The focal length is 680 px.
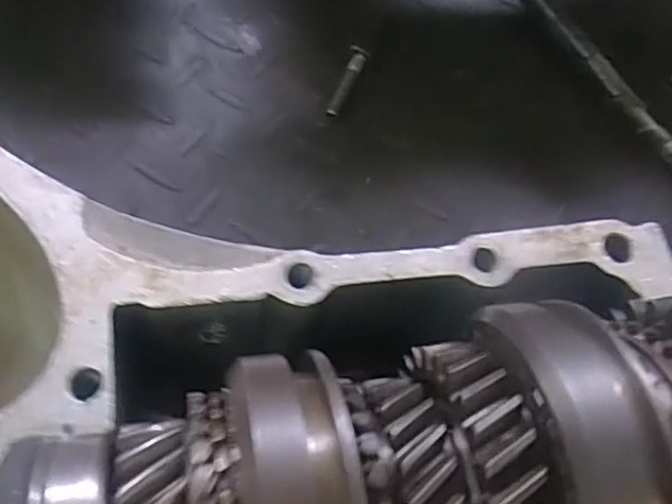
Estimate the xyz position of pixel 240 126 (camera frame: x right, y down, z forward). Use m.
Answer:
(-0.047, -0.063, 0.337)

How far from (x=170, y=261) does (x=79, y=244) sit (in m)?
0.02

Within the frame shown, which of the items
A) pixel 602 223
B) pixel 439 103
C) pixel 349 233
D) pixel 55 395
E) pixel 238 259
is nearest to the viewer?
pixel 55 395

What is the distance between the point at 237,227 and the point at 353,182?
5.9cm

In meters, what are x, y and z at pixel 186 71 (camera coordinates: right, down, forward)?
(-0.077, -0.093, 0.348)

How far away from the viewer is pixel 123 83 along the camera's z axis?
0.35m

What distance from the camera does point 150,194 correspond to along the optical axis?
31.5 cm

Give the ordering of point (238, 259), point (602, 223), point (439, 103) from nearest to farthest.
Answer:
point (238, 259), point (602, 223), point (439, 103)

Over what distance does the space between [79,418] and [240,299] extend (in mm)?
48

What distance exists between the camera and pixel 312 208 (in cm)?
31.8

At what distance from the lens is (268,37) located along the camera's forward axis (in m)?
0.36

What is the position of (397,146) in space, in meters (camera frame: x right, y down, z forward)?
(0.030, -0.052, 0.335)

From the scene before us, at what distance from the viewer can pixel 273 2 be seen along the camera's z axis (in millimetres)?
372

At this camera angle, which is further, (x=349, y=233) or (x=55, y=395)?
(x=349, y=233)

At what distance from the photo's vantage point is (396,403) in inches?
5.86

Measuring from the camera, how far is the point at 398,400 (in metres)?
0.15

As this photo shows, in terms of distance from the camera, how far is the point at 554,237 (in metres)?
0.20

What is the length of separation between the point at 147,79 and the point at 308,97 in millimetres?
84

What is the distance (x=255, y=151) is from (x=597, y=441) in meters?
0.24

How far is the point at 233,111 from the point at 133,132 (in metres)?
0.05

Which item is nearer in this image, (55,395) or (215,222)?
(55,395)

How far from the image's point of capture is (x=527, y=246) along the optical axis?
19.7cm

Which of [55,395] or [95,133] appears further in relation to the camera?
[95,133]
